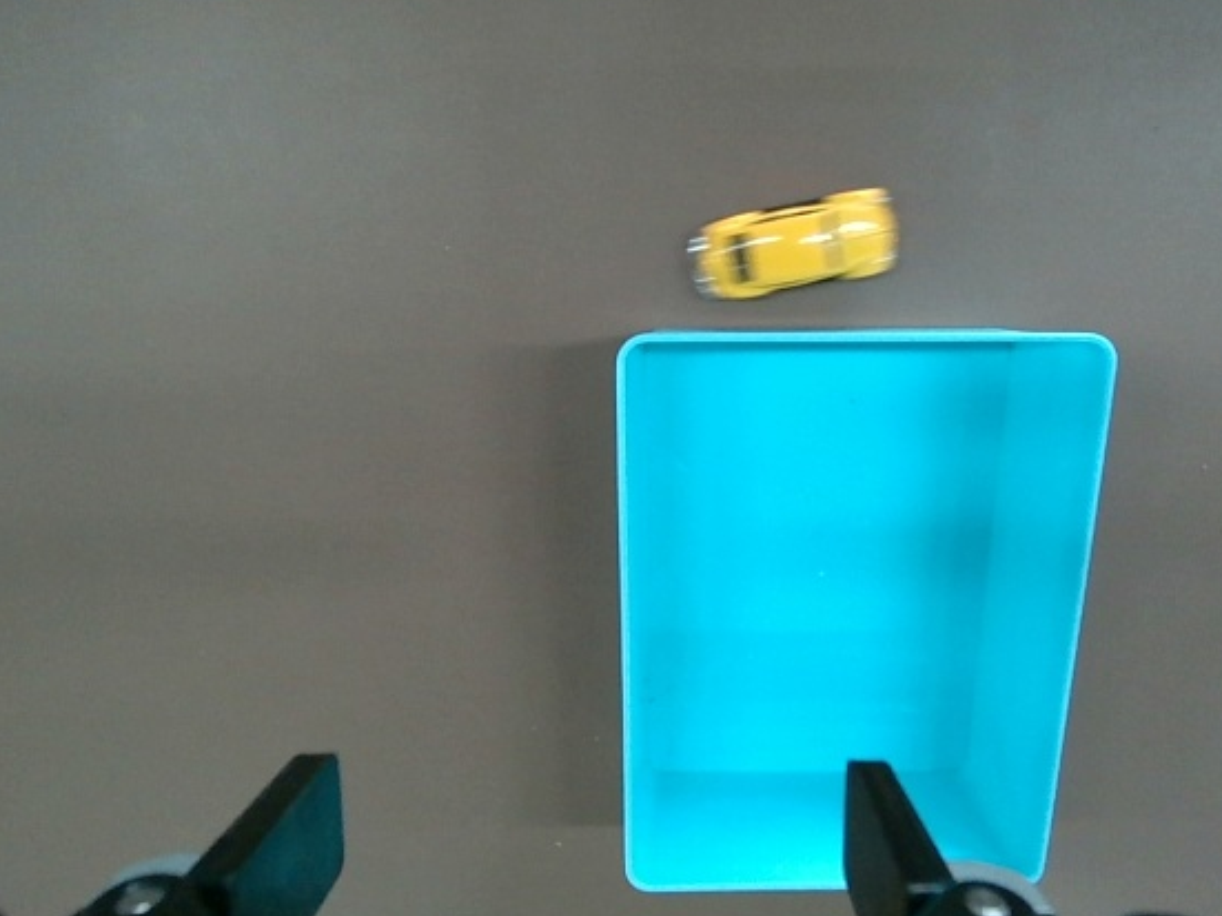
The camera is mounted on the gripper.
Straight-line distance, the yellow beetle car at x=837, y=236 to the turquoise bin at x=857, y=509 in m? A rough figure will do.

0.17 m.

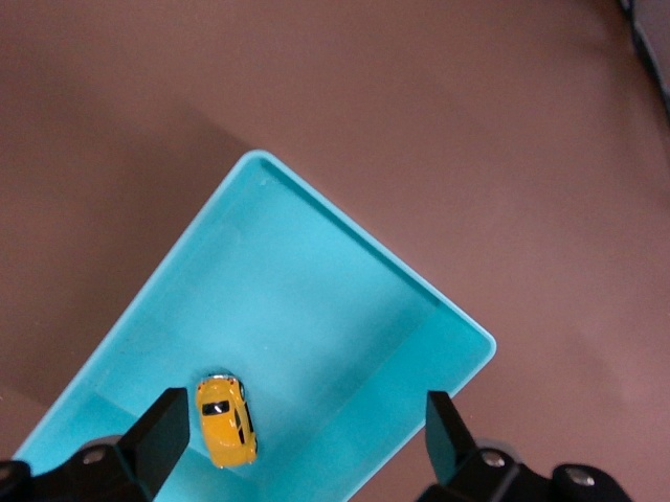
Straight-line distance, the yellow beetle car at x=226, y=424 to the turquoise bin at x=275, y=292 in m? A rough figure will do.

0.13 m.

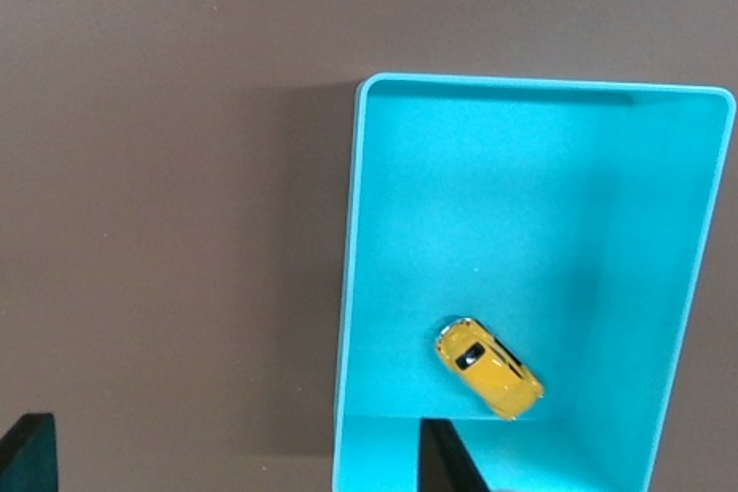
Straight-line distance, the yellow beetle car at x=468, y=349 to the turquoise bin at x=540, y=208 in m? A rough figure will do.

0.13 m.

